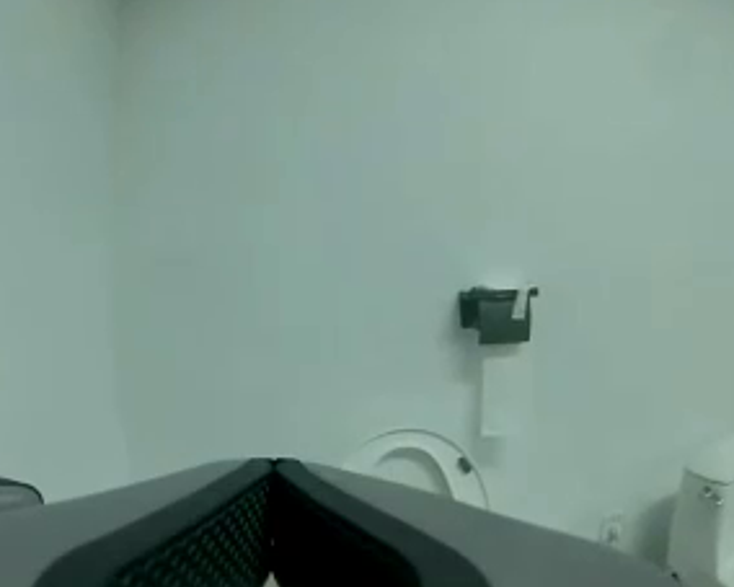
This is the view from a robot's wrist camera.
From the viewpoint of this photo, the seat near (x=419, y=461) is 817 millimetres away.
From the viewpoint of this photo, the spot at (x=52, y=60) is 785 millimetres away.
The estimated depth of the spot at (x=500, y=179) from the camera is 1064 millimetres.
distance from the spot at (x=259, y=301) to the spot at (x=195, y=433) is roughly 457 millimetres
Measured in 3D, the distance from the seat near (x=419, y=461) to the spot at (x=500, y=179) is 752 millimetres.
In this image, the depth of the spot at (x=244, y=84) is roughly 1067 millimetres.
